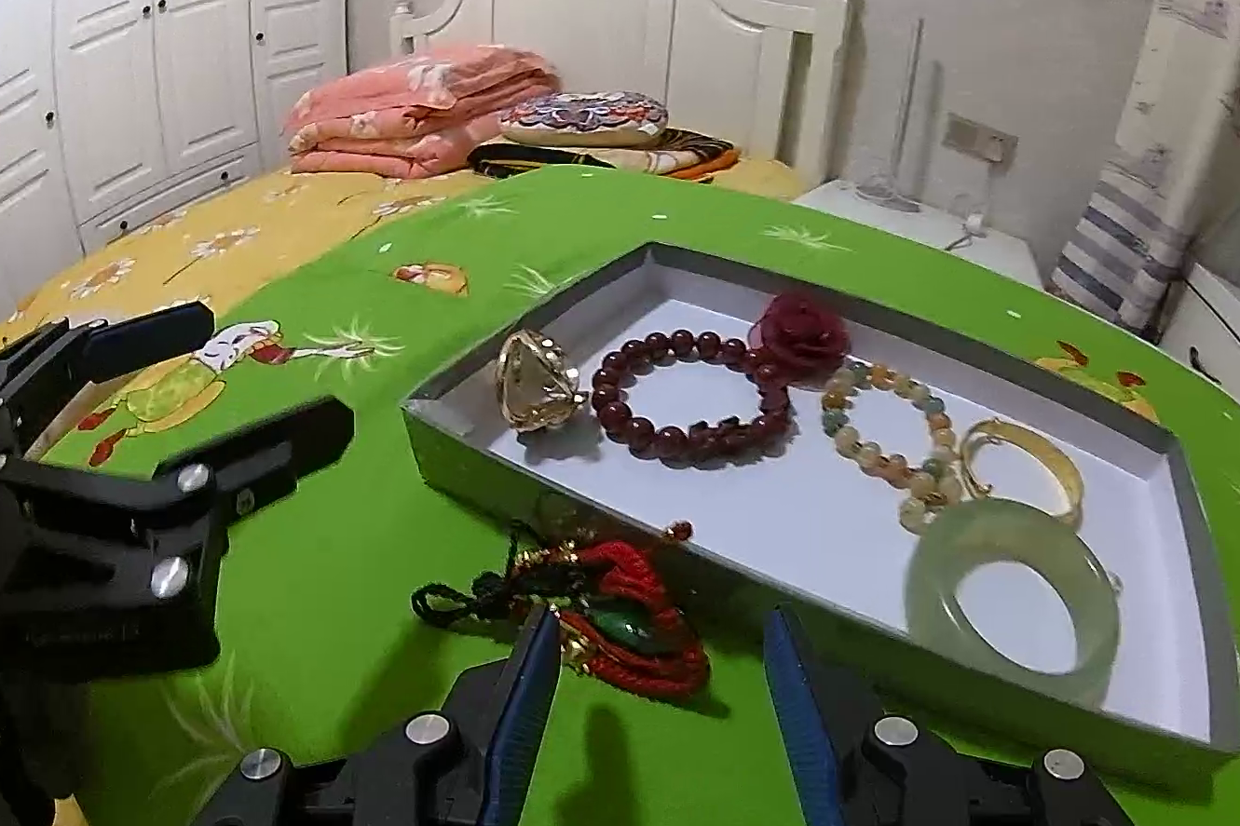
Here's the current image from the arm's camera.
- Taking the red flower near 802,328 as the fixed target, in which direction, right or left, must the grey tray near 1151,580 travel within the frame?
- left
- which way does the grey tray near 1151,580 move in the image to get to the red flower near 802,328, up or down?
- up
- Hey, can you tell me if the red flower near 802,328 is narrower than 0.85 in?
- no
